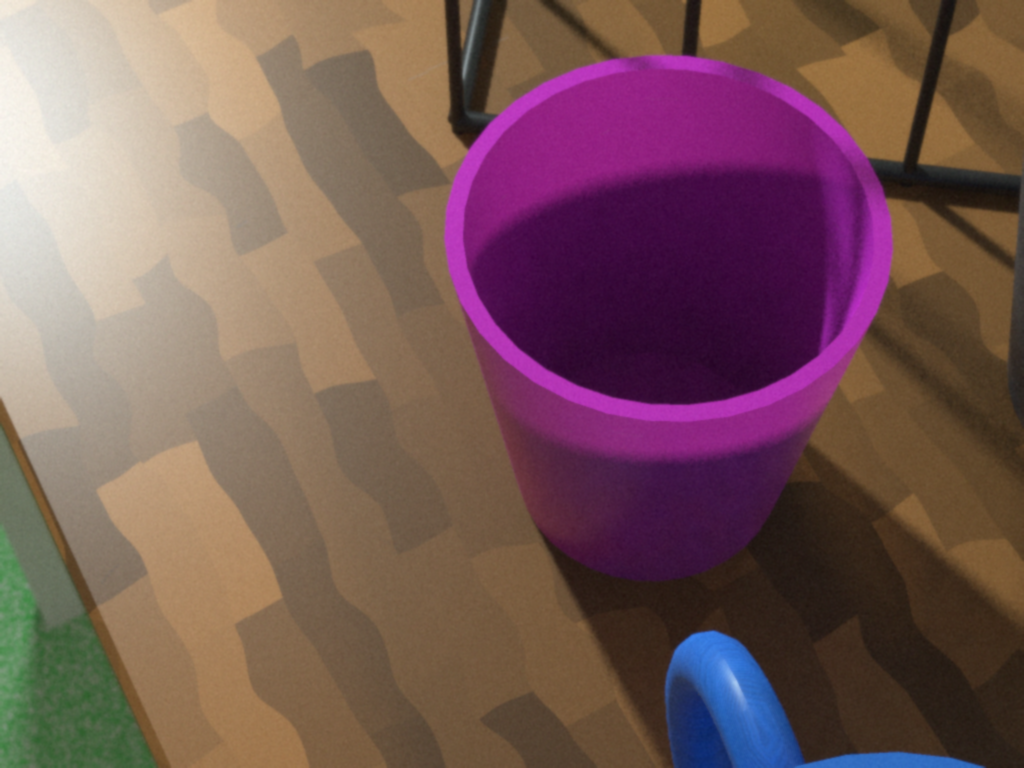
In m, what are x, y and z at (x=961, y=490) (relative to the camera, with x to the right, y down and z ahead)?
(0.087, 0.021, 0.424)

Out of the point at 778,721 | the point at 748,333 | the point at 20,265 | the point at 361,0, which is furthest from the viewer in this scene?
the point at 361,0

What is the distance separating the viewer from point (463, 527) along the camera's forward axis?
42.1 centimetres

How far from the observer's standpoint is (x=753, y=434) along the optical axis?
353mm

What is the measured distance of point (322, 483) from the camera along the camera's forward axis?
426mm

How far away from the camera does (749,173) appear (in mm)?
391

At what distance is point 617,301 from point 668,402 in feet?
0.076

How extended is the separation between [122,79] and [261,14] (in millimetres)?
35

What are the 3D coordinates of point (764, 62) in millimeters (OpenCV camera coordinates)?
(55, -70, 479)

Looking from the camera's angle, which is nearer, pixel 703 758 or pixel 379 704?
pixel 703 758

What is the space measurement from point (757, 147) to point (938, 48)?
0.059 m

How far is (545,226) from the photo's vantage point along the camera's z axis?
1.303 ft

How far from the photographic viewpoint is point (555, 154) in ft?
1.266

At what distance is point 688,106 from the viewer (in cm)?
38.4

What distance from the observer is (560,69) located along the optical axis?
47.9cm

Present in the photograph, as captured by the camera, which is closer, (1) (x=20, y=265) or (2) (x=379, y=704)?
(2) (x=379, y=704)

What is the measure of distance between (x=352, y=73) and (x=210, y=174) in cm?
4.0
